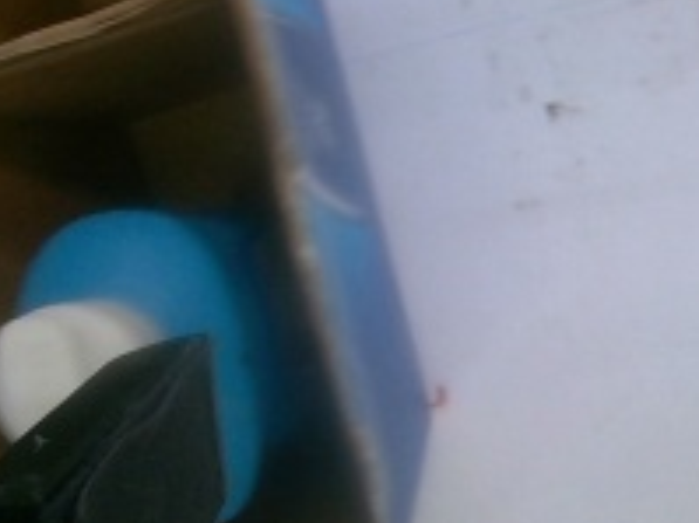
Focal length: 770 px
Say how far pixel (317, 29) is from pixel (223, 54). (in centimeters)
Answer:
It's about 5.4 cm.
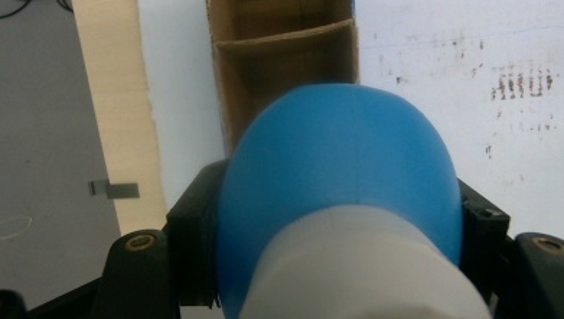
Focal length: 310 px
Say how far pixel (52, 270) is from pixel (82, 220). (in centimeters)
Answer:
It's about 25.5 cm.
